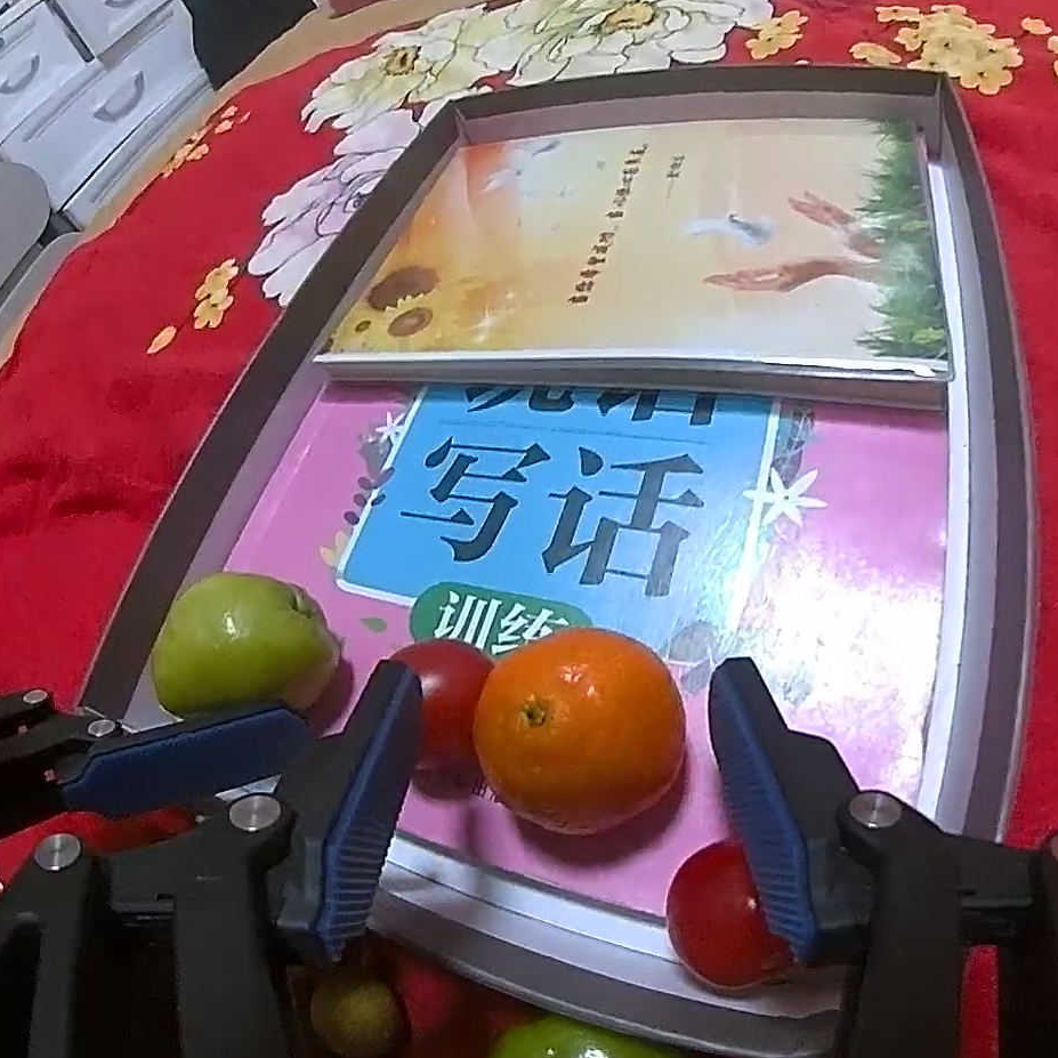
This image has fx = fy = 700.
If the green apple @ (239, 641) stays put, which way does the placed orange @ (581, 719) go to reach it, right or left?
left
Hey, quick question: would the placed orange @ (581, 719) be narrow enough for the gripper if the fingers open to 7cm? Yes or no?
yes
